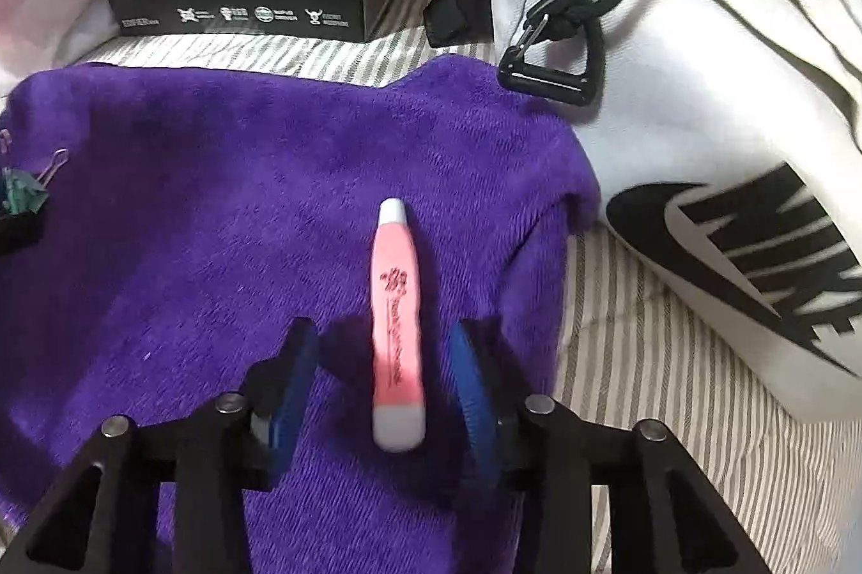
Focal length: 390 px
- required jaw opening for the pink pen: 1.5 cm
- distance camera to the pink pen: 12.5 cm
